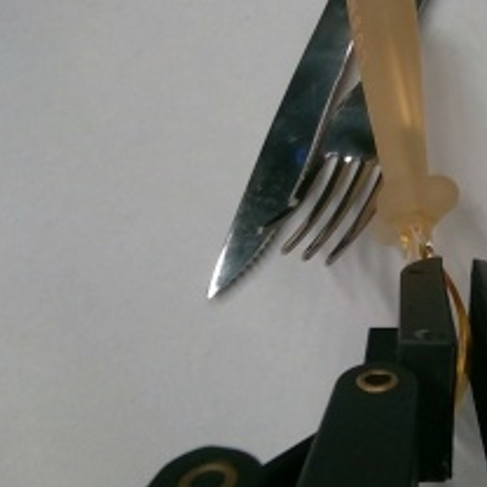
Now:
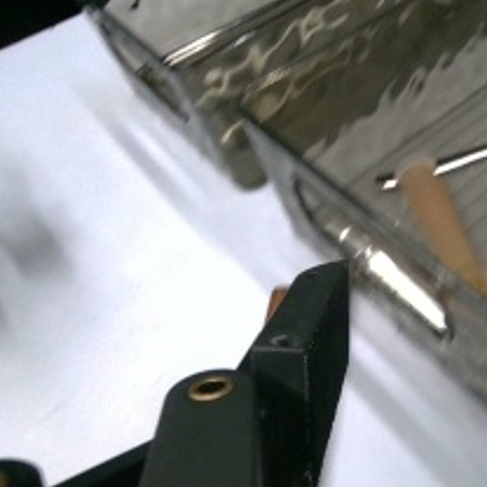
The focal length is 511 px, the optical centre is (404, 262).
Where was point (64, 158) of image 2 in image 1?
out of view
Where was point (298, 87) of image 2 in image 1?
out of view
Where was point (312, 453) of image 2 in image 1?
on the gripper
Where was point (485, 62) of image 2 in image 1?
out of view
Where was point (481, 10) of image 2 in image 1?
out of view
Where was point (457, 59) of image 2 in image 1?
out of view
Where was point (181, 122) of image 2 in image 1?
out of view
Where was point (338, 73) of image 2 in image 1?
out of view
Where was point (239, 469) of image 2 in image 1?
on the gripper
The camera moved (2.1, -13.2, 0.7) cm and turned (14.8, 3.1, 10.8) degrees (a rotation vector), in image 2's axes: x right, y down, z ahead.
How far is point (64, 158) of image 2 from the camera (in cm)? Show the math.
Same point in image 1: out of view, so can't triangulate
Depth by eye ≈ 31.1 cm
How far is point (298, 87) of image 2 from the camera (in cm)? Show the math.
Same point in image 1: out of view, so can't triangulate
Depth by eye ≈ 21.4 cm
